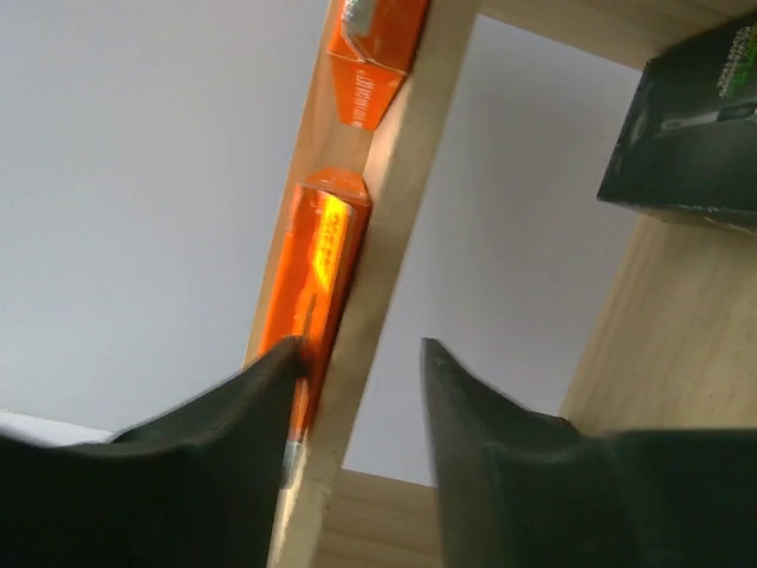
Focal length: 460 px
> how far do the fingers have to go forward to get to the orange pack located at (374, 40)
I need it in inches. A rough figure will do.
2
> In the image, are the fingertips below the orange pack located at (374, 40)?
yes
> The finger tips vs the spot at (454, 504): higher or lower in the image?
higher
